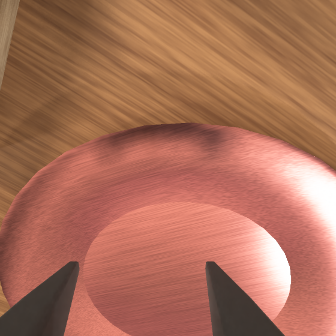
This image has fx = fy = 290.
**How far away from the viewer does the plate located at x=175, y=223 sit?**
0.188 metres

**How far away from the viewer does the spot at pixel x=231, y=271 sit?**
0.204 metres

**How far away from the viewer does the spot at pixel x=283, y=68 sit?**
0.144 metres

**How far away from the viewer does the spot at pixel x=192, y=259 sit?**
0.201 metres

**How far away from the viewer does the spot at pixel x=283, y=5 sit?**
0.132 metres

